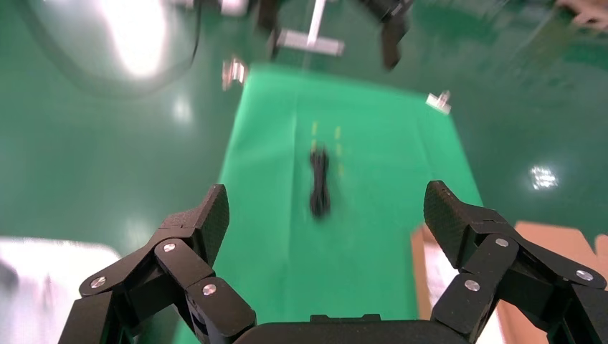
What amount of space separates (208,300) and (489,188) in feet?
2.698

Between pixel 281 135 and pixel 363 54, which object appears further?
pixel 363 54

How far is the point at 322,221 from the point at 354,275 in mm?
118

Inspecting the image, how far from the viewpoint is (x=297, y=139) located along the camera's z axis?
0.729 m

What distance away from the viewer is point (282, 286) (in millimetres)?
520

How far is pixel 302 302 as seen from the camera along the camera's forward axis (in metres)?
0.510

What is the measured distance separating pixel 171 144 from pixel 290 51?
494 mm

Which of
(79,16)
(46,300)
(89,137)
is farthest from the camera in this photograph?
(79,16)

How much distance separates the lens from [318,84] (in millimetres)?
874

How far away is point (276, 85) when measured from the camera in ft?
2.743

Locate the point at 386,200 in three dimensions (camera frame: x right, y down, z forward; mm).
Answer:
(173, 53, 671)

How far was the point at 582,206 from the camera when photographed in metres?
0.778

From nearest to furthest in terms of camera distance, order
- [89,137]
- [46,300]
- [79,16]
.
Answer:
[46,300] < [89,137] < [79,16]

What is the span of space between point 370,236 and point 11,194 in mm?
636

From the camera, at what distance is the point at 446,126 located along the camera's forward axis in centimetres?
86.9

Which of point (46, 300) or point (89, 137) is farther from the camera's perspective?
point (89, 137)

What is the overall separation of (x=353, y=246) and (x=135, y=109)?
0.558 m

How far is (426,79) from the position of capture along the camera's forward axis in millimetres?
1003

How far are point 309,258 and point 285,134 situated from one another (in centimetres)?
30.5

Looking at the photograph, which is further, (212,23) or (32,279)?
(212,23)

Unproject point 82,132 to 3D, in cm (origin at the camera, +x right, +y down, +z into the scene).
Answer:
(-45.4, -8.8, 63.0)

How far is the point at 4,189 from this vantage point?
0.530 m

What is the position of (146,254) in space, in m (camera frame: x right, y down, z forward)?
(-0.050, 0.025, 0.098)
